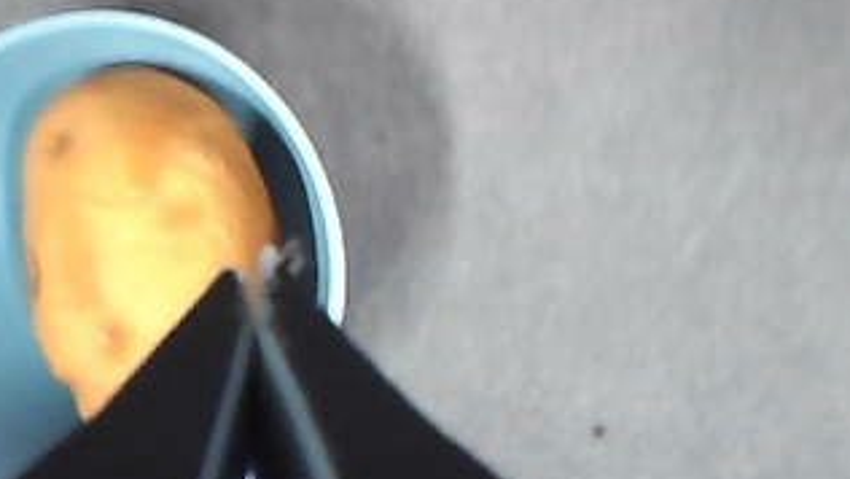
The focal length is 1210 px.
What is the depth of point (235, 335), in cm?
11.1
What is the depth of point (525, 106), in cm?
30.8
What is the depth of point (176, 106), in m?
0.283
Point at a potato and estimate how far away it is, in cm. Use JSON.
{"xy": [149, 200], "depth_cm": 26.9}
